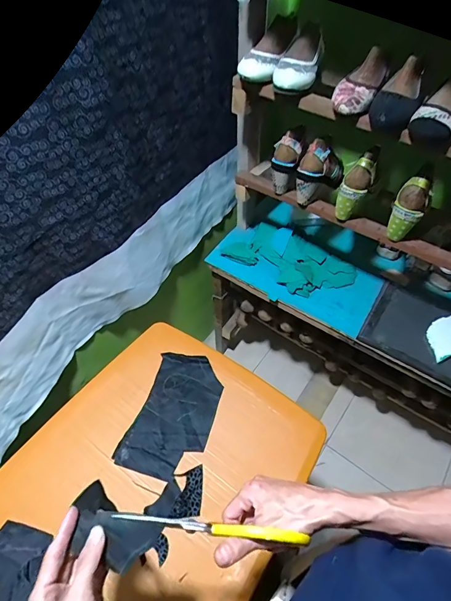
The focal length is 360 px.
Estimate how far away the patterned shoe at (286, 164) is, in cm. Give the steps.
Opposite edges: (302, 125), (275, 193)
True size across the line of sight ≈ 17.9 cm
Size in the image = √((302 − 275)² + (193 − 125)²) = 73 px
Depth = focal length × true size ÷ size in the image = 360 × 17.9 ÷ 73 = 88.3 cm
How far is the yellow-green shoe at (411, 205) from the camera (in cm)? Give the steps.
Opposite edges: (421, 176), (394, 242)
True size across the line of sight ≈ 15.5 cm
Size in the image = √((421 − 394)² + (242 − 176)²) = 71 px
Depth = focal length × true size ÷ size in the image = 360 × 15.5 ÷ 71 = 78.6 cm
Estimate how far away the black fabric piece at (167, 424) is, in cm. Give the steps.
Opposite edges: (205, 356), (147, 475)
True size across the line of sight ≈ 27.3 cm
Size in the image = √((205 − 147)² + (475 − 356)²) = 132 px
Depth = focal length × true size ÷ size in the image = 360 × 27.3 ÷ 132 = 74.5 cm
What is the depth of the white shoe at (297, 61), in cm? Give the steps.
Opposite edges: (317, 24), (279, 91)
True size across the line of sight ≈ 16.3 cm
Size in the image = √((317 − 279)² + (91 − 24)²) = 77 px
Depth = focal length × true size ÷ size in the image = 360 × 16.3 ÷ 77 = 76.2 cm
